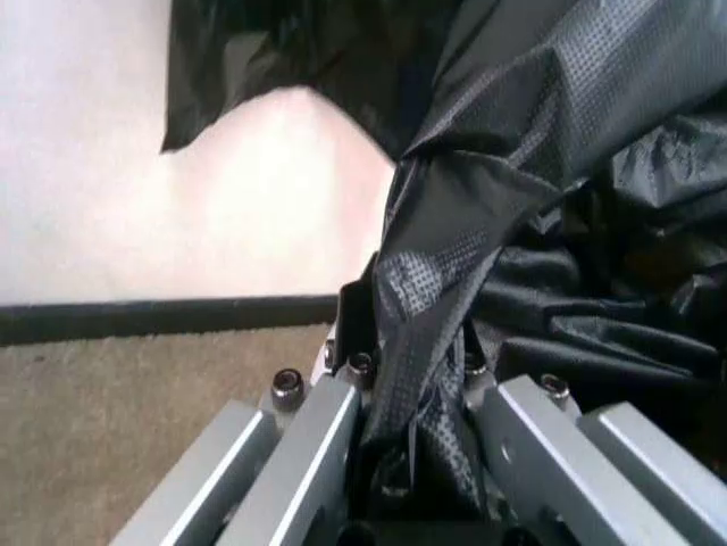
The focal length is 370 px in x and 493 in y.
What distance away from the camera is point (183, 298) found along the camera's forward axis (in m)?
0.491

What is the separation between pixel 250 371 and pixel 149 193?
0.780 feet

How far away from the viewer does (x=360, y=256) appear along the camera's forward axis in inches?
22.34

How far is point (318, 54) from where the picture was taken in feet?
1.130

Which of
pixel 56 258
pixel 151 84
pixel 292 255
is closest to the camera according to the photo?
pixel 151 84

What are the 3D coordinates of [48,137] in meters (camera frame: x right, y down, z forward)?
(-0.269, -0.090, 0.311)

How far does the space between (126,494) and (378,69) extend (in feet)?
1.416

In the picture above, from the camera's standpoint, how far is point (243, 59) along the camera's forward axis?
275 millimetres

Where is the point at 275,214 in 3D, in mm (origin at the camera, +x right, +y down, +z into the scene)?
(-107, -59, 457)

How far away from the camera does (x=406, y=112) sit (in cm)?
35.4

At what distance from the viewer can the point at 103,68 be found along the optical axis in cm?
29.4

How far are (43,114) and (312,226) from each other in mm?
282

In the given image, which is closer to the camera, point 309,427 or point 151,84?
point 309,427

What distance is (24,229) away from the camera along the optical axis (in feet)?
1.166

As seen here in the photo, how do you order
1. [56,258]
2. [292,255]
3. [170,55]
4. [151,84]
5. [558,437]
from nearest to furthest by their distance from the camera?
[558,437] < [170,55] < [151,84] < [56,258] < [292,255]

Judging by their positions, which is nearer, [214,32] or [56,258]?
[214,32]

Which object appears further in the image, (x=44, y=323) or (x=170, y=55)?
(x=44, y=323)

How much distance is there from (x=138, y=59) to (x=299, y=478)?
1.093 feet

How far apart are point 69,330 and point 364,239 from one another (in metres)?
0.387

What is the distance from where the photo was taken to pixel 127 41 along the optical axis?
0.946 ft

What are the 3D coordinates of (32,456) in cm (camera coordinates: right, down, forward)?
(-35.0, 14.3, 38.7)

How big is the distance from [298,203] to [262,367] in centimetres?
20.4

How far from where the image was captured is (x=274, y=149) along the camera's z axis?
15.68 inches
